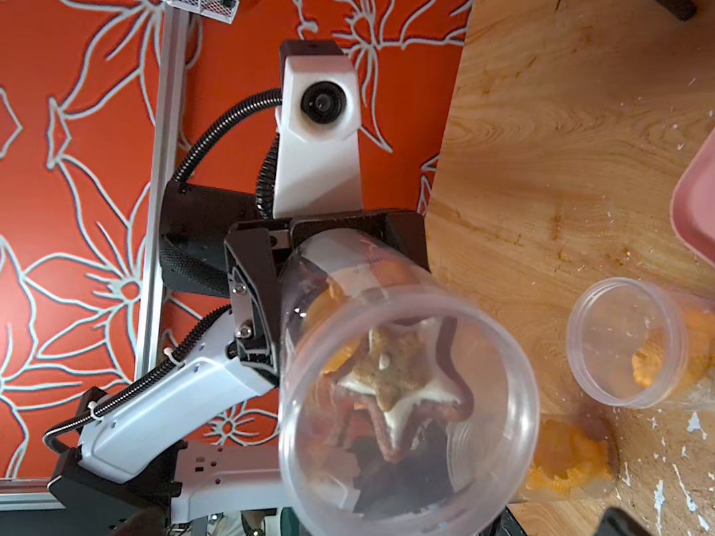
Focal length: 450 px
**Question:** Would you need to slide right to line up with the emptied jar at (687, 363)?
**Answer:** yes

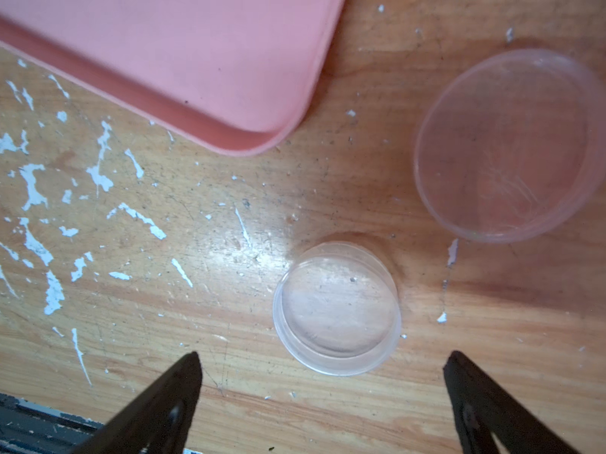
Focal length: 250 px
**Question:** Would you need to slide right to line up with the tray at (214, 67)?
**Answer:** no

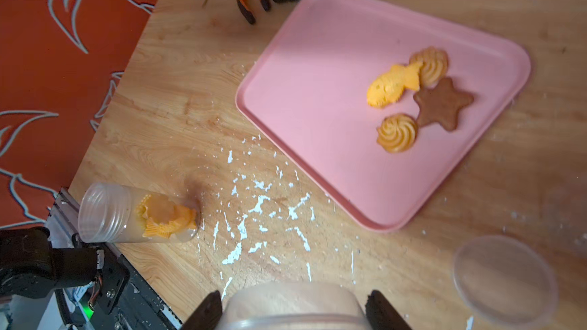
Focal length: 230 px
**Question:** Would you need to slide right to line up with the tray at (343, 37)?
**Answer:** yes

